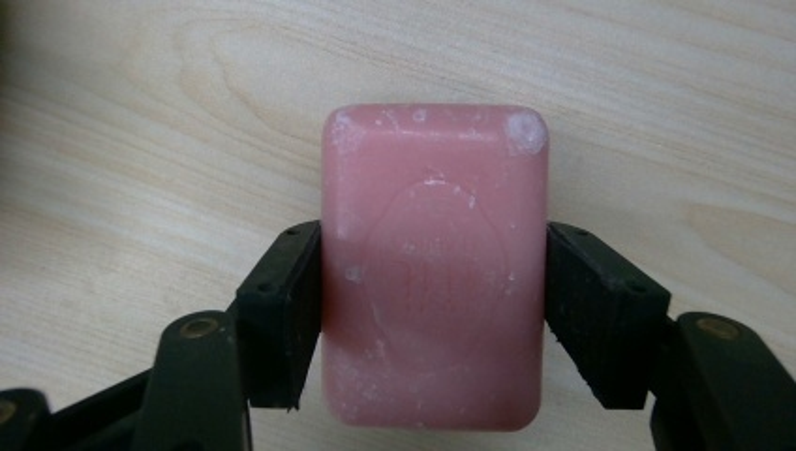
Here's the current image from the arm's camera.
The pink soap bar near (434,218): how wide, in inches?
1.8 in
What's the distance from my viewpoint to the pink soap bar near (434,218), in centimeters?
8.4 cm
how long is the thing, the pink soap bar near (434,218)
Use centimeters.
6.8 cm
